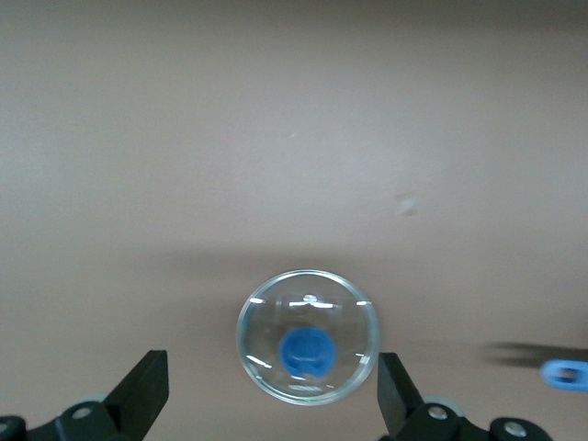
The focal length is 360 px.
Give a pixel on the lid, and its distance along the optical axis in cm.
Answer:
(308,336), 41.6 cm

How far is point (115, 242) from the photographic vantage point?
0.442 meters

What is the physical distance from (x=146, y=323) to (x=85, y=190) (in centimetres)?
18.2

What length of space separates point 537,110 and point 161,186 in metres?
0.463

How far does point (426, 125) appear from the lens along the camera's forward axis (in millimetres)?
425

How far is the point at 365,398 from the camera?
456 mm

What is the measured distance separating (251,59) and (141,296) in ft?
1.053

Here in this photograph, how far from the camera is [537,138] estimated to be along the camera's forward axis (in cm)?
42.5

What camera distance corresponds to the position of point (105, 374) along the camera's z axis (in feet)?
1.499

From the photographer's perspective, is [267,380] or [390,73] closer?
[390,73]

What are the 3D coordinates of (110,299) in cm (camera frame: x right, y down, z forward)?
(-23.6, 9.6, 44.8)

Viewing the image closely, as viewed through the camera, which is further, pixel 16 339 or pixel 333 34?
pixel 16 339

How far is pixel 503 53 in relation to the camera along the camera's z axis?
1.368ft

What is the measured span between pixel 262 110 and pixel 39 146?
0.277 metres

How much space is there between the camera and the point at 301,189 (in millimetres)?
434

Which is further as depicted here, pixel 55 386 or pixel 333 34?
pixel 55 386

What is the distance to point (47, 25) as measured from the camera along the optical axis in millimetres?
420

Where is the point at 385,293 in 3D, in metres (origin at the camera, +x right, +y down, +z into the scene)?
(0.110, 0.086, 0.443)
